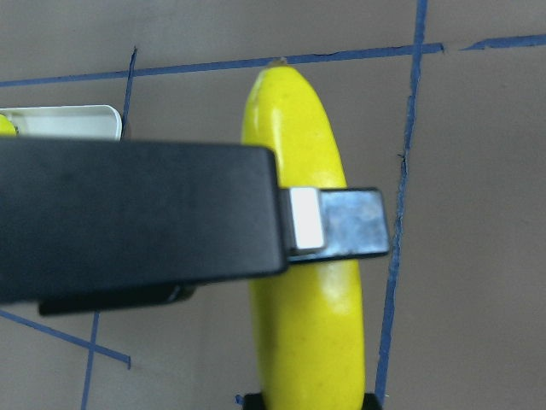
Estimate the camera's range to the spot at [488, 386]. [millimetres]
Approx. 346 millimetres.
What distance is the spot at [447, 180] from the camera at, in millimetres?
Approx. 377 millimetres.
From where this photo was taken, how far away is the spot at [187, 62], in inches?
Approx. 21 inches.
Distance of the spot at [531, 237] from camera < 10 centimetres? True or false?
False.
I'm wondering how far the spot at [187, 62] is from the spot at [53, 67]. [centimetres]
Approx. 29 centimetres.
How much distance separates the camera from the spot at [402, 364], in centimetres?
Approx. 38 centimetres.
